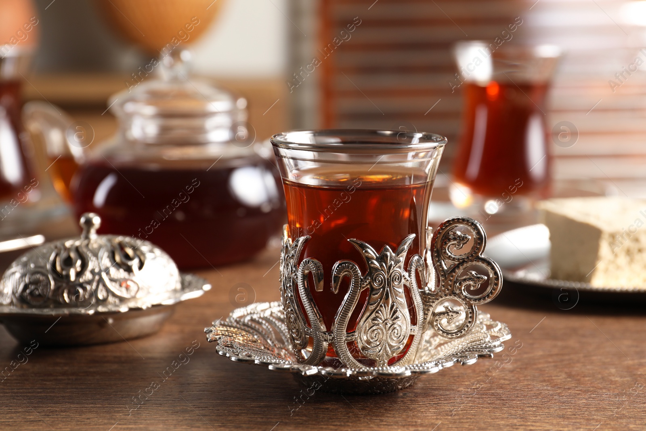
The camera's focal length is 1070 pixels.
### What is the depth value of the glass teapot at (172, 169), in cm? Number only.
58.8

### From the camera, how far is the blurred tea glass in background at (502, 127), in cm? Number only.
69.7

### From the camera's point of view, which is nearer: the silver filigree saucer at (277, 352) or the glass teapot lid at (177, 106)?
silver filigree saucer

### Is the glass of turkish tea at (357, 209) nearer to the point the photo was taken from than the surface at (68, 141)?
Yes.

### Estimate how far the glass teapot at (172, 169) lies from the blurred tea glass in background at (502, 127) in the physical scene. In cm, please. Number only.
22.9

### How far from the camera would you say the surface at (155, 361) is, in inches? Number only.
18.0

